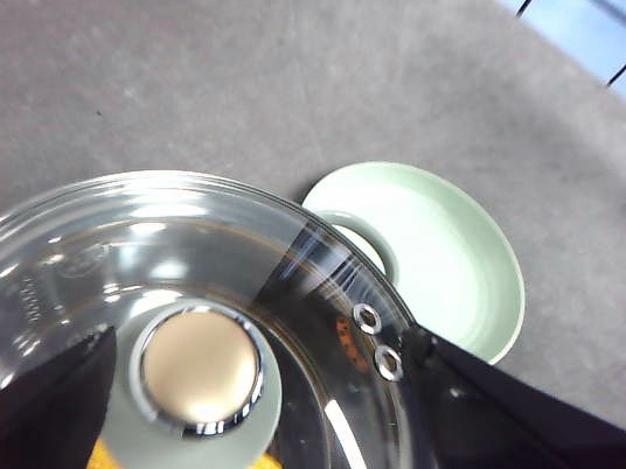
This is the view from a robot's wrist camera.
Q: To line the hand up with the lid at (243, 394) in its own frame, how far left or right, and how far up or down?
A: To center the lid at (243, 394) on the tool axis, the gripper moves 0.2 in to the left and 1.7 in down.
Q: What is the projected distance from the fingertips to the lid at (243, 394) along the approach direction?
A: Projected onto the approach axis, the distance from the fingertips to the lid at (243, 394) comes to 1.4 in.
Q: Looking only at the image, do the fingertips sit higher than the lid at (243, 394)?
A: Yes.
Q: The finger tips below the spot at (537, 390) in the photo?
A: No.
